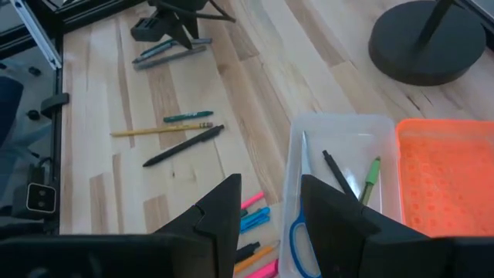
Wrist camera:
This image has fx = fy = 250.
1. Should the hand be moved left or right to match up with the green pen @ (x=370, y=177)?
right
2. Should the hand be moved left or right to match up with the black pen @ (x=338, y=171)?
right
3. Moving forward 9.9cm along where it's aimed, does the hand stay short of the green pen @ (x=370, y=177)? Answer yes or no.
Yes.
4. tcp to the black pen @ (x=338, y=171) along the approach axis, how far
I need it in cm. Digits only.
20.6
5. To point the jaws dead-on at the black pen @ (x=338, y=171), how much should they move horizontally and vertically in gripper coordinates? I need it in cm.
11.1 right, then 10.2 down
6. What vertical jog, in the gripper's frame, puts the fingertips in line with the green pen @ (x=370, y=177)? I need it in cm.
9.9 down
